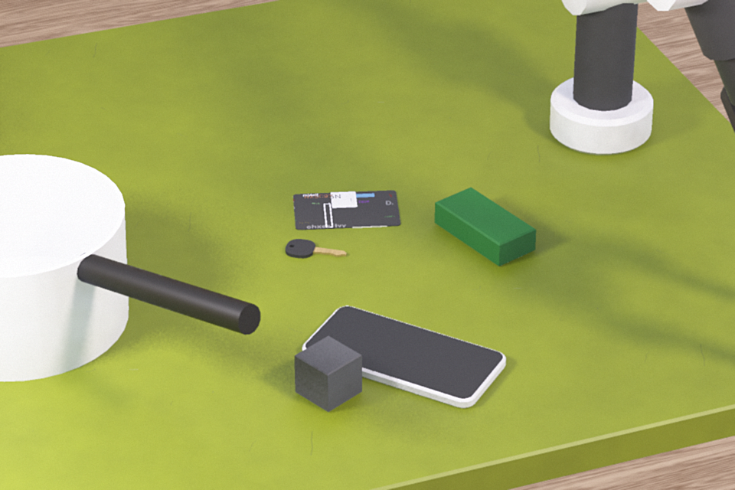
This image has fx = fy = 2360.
Input: What's the distance from my viewpoint to the phone at <413, 356>? Answer in a sentence.
Output: From the lens, the phone at <413, 356> is about 1.76 m away.
Input: Give me the range from the camera to the block at <485, 226>. Answer in a sentence.
Output: The block at <485, 226> appears at a camera distance of 1.88 m.
Input: For this image, determine the depth of the card at <346, 210>. Tell me briefly.
Output: The scene depth at the card at <346, 210> is 1.94 m.
Input: What depth would a depth sensor at the camera report for pixel <262, 102>? Answer in a sentence.
Output: As far as I can tell, pixel <262, 102> is 2.09 m from the camera.
Input: Which object has the greater depth, pixel <15, 323> or pixel <399, 93>? Answer in a sentence.
Output: Of pixel <15, 323> and pixel <399, 93>, the more remote from the camera is pixel <399, 93>.
Input: Estimate the distance between the camera and the key at <308, 249>. Answer in a sentence.
Output: The range from the camera to the key at <308, 249> is 1.89 m.
Input: Distance of pixel <471, 433> from the lens? Tell me briefly.
Output: Pixel <471, 433> sits 1.69 m from the camera.
Input: What's the camera's distance to pixel <476, 276>? Tell me briefly.
Output: Pixel <476, 276> sits 1.86 m from the camera.
